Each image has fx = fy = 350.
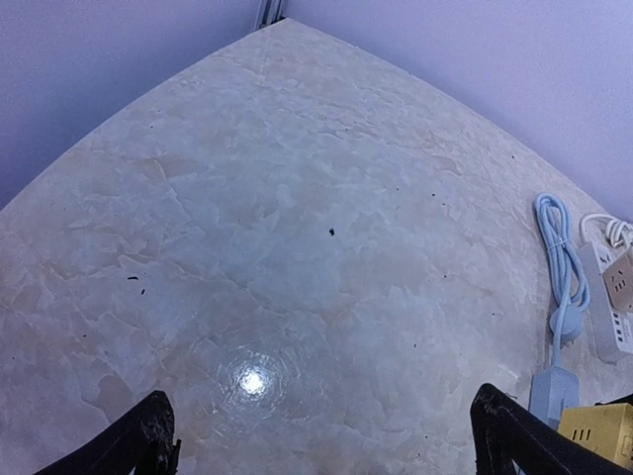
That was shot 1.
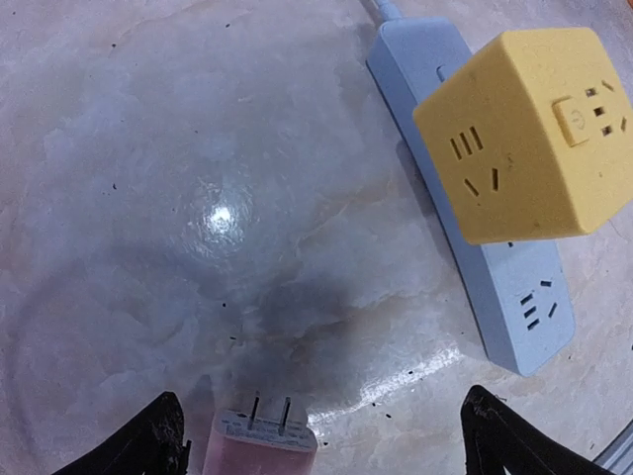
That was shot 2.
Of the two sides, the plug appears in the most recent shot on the right.
